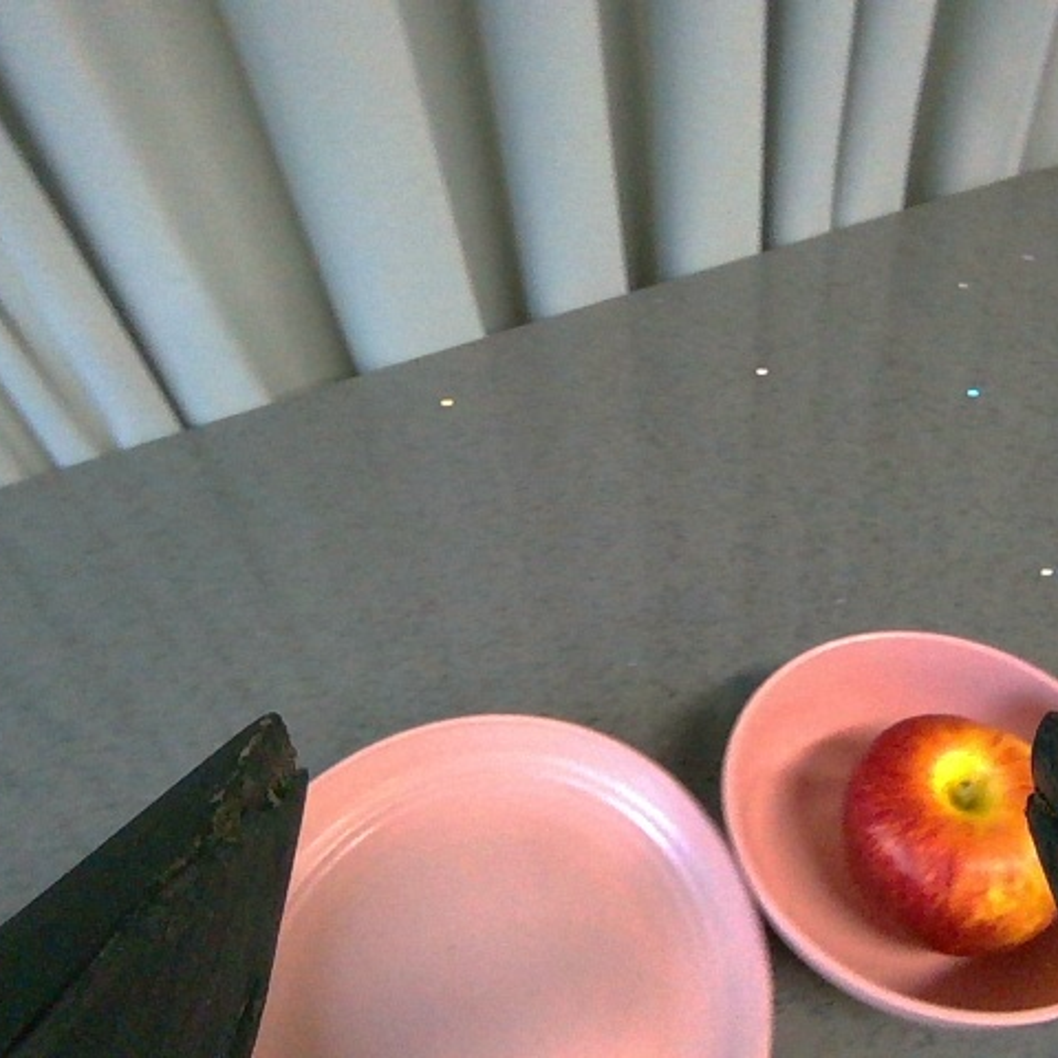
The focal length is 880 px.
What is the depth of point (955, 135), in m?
0.661
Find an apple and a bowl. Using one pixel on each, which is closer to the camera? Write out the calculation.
Apple: at (942, 849), depth ~ 26.4 cm
Bowl: at (799, 739), depth ~ 33.3 cm
Comparison: 26.4 < 33.3
Answer: apple
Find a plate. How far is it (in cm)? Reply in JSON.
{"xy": [514, 887], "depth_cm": 32.5}
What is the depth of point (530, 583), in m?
0.445
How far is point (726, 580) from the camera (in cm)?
43.1
